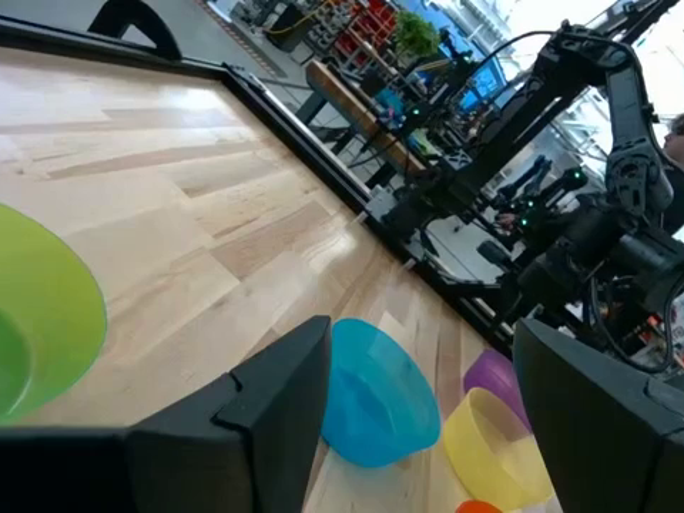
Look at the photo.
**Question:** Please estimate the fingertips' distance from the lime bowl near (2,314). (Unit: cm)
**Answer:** 23.3 cm

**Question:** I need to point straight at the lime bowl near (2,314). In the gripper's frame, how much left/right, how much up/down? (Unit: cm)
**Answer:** left by 20.2 cm, down by 4.7 cm

